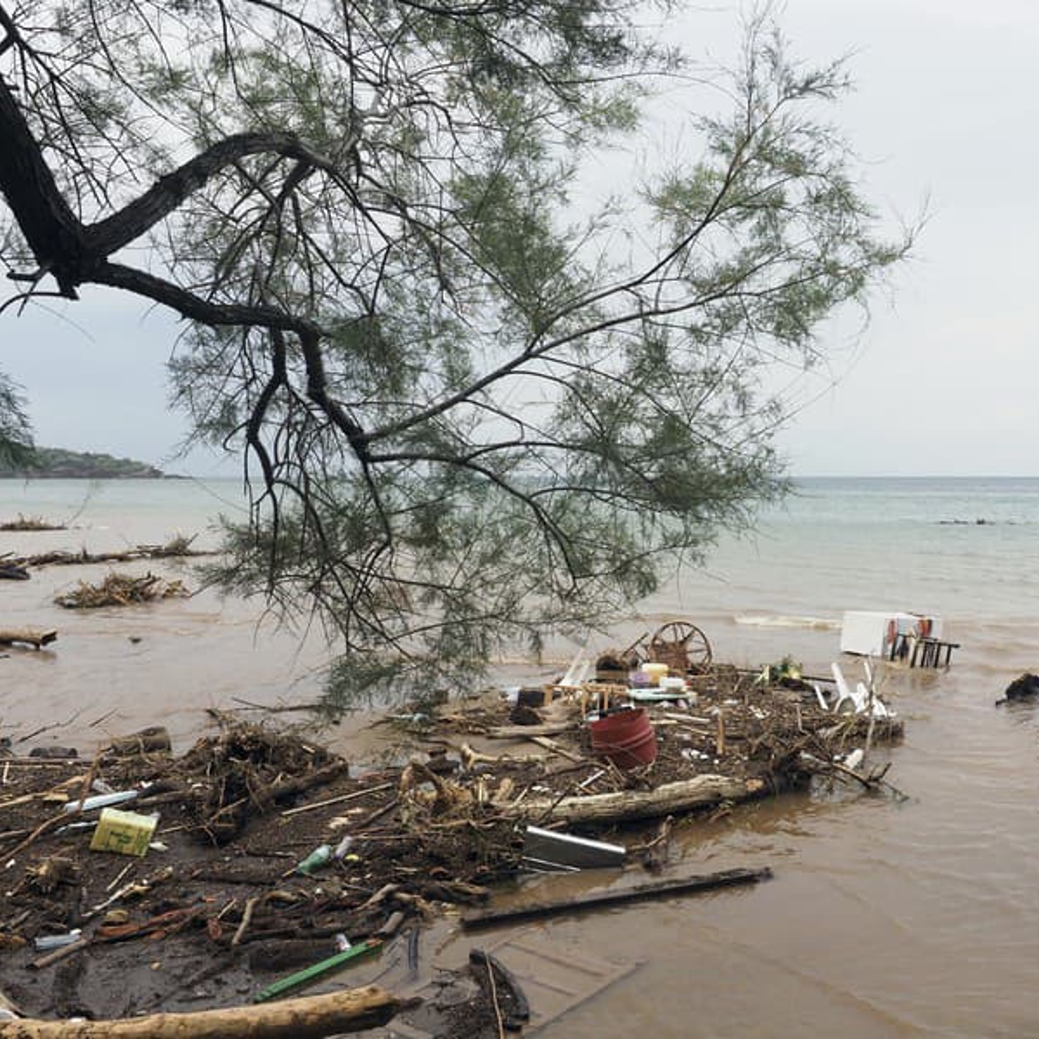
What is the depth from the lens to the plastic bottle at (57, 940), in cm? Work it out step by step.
Edge pixels: (34, 945), (80, 935)
Physical size across the view: about 22.8 cm
Size in the image = sqrt((80 - 34)^2 + (945 - 935)^2) = 47 px
Focal length: about 920 px
Depth = focal length * physical size / size in the image = 920 * 22.8 / 47 = 446.3 cm
